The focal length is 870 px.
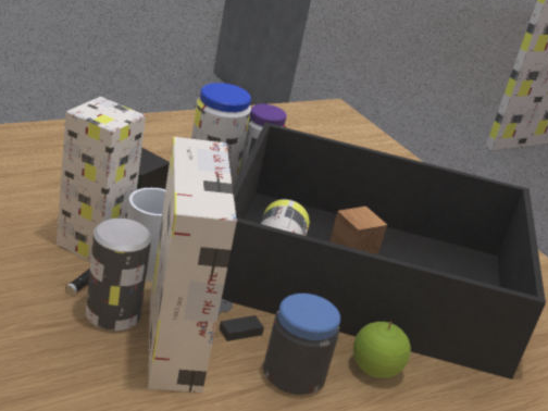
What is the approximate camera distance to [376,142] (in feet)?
5.33

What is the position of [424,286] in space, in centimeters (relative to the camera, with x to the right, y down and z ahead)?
(18.0, 9.7, 105.5)

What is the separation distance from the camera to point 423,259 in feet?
4.25

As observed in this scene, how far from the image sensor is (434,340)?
42.87 inches

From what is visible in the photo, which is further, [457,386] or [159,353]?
[457,386]

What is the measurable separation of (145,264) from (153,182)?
0.28 meters

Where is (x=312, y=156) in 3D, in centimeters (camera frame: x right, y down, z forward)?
(5.8, -7.5, 132.5)

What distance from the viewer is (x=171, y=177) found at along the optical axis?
0.95m

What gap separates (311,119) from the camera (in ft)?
5.46

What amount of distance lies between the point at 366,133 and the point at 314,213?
0.36 metres

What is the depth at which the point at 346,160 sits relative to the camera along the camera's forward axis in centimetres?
131.8

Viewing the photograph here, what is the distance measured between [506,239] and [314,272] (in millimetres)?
382

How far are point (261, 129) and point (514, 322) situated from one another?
1.524ft

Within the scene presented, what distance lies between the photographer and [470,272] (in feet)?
4.23

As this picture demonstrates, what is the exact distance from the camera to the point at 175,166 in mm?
923

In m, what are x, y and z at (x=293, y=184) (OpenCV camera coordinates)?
(0.029, -0.033, 1.353)

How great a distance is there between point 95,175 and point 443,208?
0.54m

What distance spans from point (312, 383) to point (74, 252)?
37.1cm

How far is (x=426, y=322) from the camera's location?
42.46 inches
